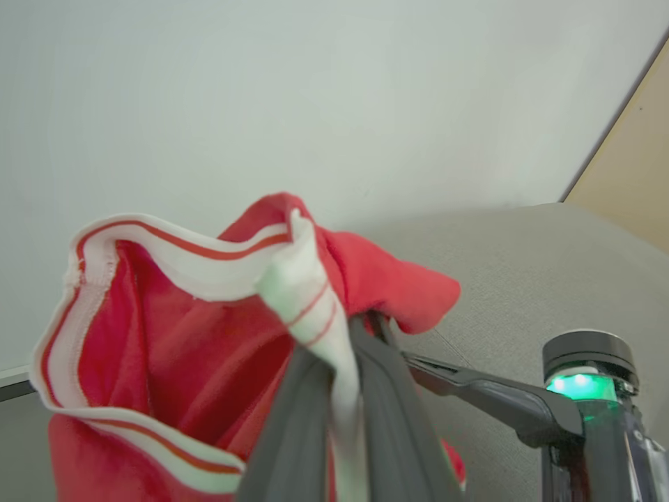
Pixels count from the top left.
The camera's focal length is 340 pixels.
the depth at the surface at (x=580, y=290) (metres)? 0.665 metres.
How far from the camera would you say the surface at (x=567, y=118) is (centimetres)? Roughly 112.5 centimetres.
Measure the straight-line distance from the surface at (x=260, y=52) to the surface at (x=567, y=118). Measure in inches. Estimated: 43.1 inches.
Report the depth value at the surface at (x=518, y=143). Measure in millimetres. Close to 1038 millimetres.
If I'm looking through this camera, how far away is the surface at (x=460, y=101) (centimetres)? Depth: 79.5 centimetres.
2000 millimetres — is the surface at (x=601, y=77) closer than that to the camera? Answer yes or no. yes
